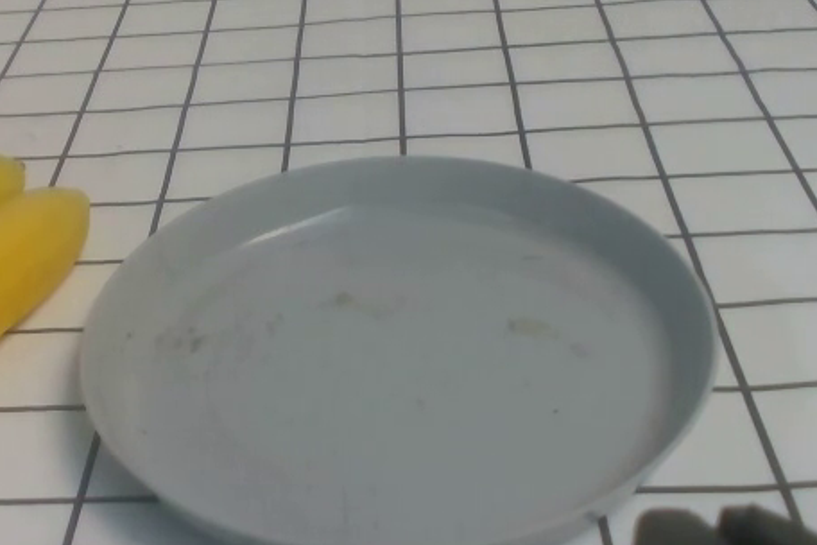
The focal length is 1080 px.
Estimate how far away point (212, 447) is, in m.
0.329
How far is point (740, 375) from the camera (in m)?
0.333
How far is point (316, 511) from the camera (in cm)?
30.6
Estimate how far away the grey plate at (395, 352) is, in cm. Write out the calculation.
Actual size: about 18.8 cm
Edges: (81, 365), (712, 365)
Size in the image = 712 - 81 = 631 px
Distance from the camera = focal length * actual size / size in the image = 1080 * 18.8 / 631 = 32.2 cm
